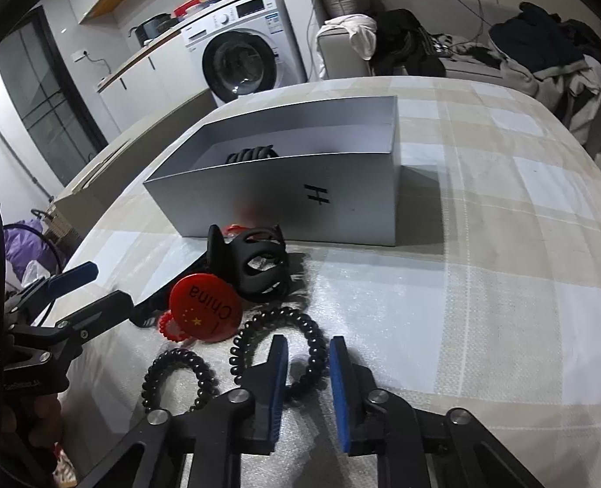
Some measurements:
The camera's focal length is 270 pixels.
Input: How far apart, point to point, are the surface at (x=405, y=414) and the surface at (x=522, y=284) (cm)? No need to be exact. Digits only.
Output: 12
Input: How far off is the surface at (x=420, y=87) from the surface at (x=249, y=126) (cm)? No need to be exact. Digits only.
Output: 32
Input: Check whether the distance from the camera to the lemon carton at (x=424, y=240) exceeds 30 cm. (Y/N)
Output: Not found.
